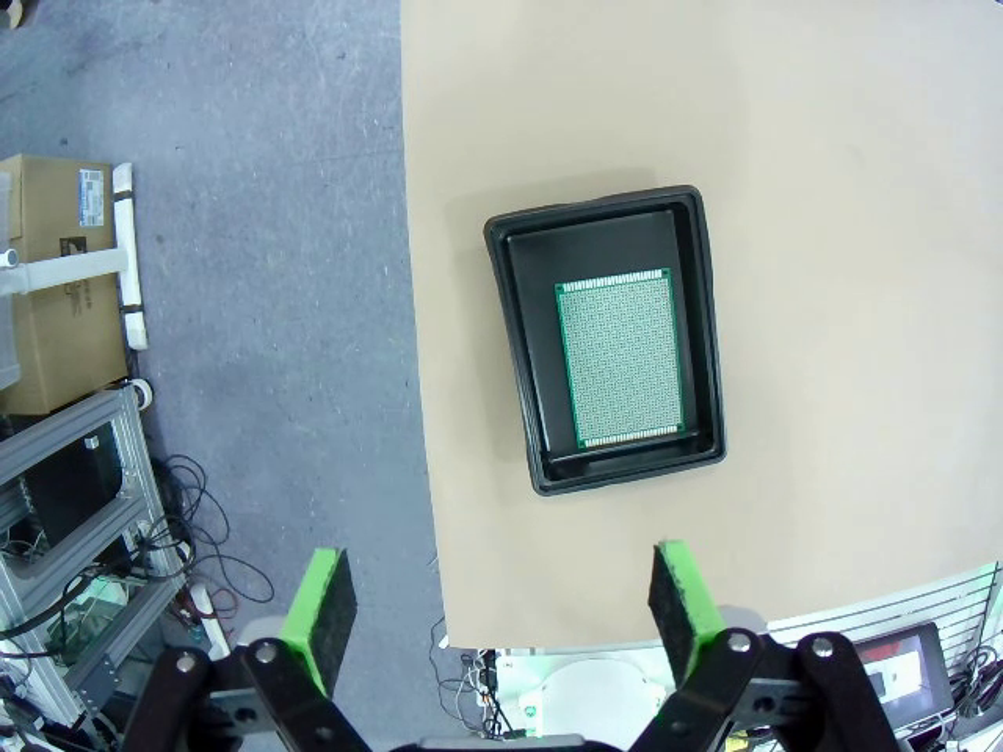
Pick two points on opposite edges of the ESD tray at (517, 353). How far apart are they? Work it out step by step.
Physical size ≈ 13.3 cm
Opposite edges: (512, 357), (713, 321)
Apparent size = sqrt((713 - 512)^2 + (357 - 321)^2) = 204 px
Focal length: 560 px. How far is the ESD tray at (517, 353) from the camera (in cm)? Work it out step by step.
Distance from the camera = focal length * physical size / apparent size = 560 * 13.3 / 204 = 36.5 cm
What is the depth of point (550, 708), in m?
0.591
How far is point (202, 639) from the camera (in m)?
1.565
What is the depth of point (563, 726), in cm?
56.7
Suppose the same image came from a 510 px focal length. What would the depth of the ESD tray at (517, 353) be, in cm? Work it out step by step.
Distance from the camera = focal length * physical size / apparent size = 510 * 13.3 / 204 = 33.2 cm
